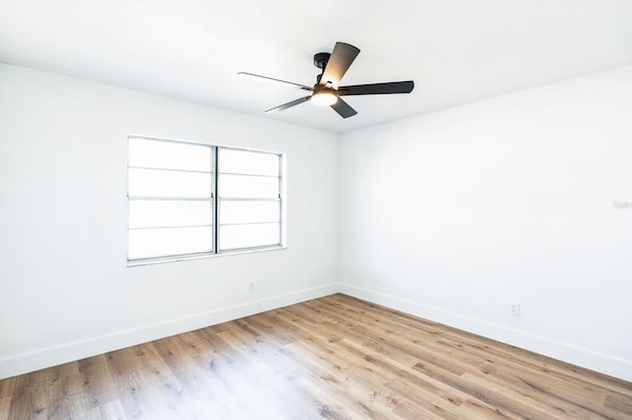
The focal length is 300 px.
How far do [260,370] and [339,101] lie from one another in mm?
2361

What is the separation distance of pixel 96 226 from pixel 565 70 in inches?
174

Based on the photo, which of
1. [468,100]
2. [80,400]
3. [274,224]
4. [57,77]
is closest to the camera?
[80,400]

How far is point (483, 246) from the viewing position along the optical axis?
11.0 feet

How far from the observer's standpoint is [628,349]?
2517 millimetres

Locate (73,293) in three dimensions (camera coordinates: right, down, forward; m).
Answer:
(-2.20, 0.76, 2.74)

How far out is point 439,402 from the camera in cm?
220

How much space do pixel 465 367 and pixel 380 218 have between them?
7.03 ft

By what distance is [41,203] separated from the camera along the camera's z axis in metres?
2.60

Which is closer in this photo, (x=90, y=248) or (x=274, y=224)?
(x=90, y=248)

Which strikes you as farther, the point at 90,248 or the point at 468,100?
the point at 468,100

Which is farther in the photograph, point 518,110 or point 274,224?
point 274,224

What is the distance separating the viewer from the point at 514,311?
312cm

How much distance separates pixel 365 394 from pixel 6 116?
3.61 meters

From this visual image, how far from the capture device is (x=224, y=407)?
2132 mm

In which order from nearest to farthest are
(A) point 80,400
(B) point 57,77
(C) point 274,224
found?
1. (A) point 80,400
2. (B) point 57,77
3. (C) point 274,224

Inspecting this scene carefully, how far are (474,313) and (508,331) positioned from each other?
361mm

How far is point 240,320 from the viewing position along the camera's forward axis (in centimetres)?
372

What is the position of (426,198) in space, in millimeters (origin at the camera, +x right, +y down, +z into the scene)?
(1400, -143, 3863)

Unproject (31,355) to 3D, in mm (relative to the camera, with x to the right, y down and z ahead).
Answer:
(-2390, 1217, 2541)

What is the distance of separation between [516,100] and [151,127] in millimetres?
3744

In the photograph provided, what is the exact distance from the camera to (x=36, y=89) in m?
2.55

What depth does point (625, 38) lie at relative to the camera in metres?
2.10
